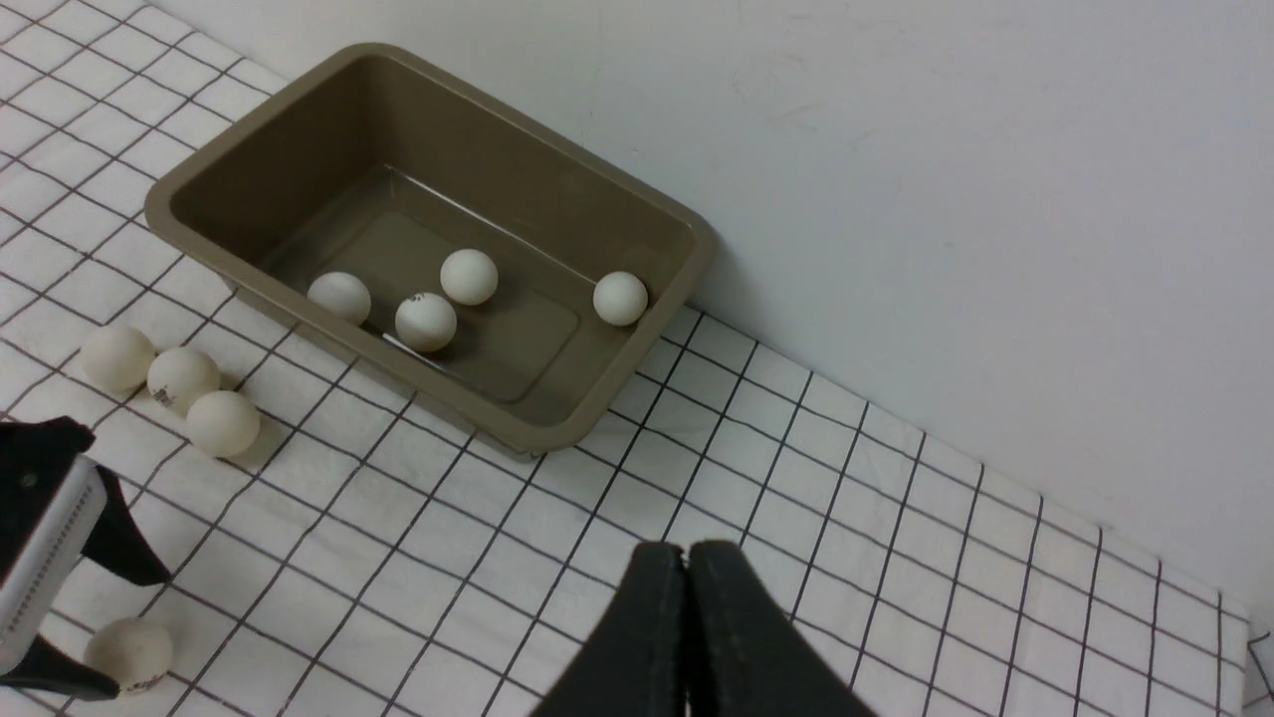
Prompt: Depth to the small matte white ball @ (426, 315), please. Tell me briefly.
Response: Close to 59.9 cm.

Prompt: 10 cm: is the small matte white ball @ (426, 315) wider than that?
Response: no

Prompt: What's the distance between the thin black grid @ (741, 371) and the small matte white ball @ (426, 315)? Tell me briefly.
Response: Approximately 23.4 cm.

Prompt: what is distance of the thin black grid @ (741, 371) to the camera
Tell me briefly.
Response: The depth is 68.0 cm.

